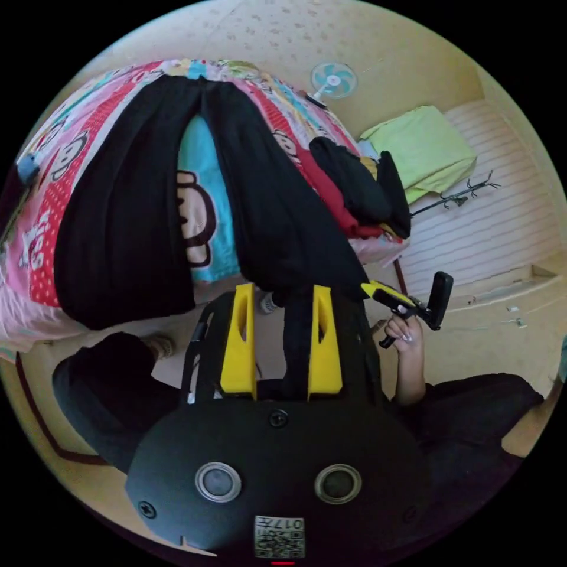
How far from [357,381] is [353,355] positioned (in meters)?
0.01

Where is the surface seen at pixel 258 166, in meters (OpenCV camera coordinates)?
(-0.059, -0.265, 0.302)

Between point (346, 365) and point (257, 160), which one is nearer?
point (346, 365)

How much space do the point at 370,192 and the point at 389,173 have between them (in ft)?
0.97

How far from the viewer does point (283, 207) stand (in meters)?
0.32

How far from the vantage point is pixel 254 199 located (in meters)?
0.29

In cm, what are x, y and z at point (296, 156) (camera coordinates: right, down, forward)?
(3.3, -41.3, 42.1)

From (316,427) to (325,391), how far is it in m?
0.02

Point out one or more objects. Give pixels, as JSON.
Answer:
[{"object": "black pants", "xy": [142, 201]}, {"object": "bed", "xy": [41, 237]}]

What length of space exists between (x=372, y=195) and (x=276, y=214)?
335 millimetres

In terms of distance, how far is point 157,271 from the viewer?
213 mm

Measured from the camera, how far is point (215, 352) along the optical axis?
0.07 metres

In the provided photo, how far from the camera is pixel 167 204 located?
0.664 feet

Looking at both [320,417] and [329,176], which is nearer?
[320,417]

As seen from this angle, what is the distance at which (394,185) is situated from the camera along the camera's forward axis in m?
0.53

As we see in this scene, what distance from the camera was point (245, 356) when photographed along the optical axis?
0.237ft

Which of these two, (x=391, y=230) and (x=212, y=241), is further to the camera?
(x=391, y=230)

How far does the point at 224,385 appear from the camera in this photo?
0.06 metres
